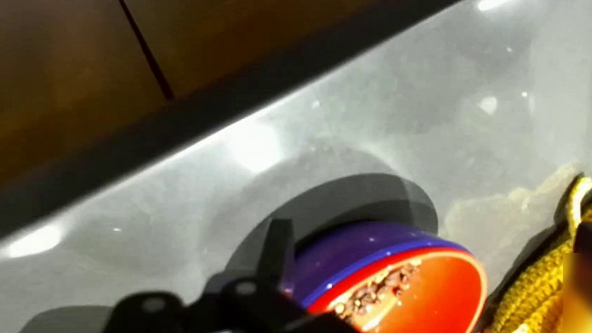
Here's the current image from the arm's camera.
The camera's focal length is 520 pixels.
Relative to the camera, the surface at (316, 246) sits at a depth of 0.282m.
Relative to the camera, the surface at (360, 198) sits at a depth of 0.286m.
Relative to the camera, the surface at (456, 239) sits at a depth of 0.348m.
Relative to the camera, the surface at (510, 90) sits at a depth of 0.288m.
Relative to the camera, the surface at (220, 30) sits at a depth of 0.347m.
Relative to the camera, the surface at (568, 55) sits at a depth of 0.292m.
